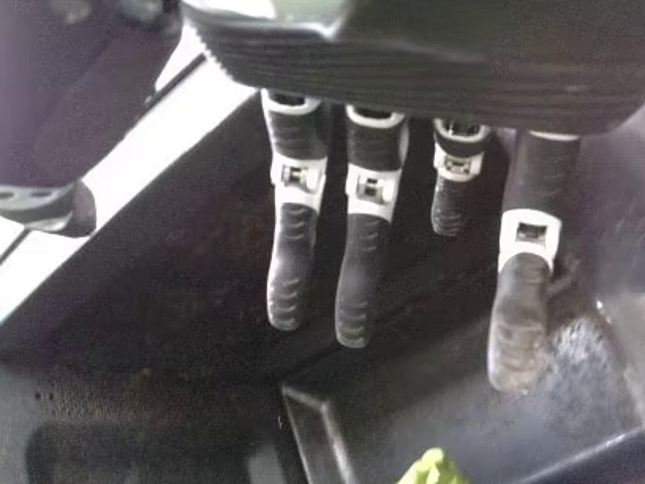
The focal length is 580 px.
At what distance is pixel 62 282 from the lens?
0.868 feet

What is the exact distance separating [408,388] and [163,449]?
0.695ft

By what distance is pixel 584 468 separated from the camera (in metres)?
0.361

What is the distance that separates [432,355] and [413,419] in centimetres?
5.9

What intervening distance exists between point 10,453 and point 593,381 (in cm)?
37.6

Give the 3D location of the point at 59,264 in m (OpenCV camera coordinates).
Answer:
(-0.122, 0.011, 0.253)

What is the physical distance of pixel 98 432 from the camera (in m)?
0.336

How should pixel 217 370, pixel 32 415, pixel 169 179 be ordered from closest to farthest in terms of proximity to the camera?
pixel 169 179 < pixel 32 415 < pixel 217 370

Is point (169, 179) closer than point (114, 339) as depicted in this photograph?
Yes

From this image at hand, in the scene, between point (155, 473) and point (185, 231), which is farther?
point (155, 473)

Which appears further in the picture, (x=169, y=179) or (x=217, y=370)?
(x=217, y=370)

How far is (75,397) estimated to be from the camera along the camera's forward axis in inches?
13.09

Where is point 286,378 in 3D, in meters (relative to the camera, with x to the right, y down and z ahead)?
(-0.033, 0.121, 0.509)

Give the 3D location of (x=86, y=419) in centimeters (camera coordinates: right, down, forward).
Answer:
(-14.8, 10.8, 33.2)

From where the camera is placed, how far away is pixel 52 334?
0.300 m

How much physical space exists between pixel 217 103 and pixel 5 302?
0.528ft

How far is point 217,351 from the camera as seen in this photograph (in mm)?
397

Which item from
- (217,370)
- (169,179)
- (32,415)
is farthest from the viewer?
(217,370)

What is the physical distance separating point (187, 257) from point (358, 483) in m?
0.321

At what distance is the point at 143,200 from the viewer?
0.776 ft

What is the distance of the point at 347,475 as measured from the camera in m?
0.508

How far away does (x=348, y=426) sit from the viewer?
1.698ft

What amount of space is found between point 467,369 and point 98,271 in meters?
0.299
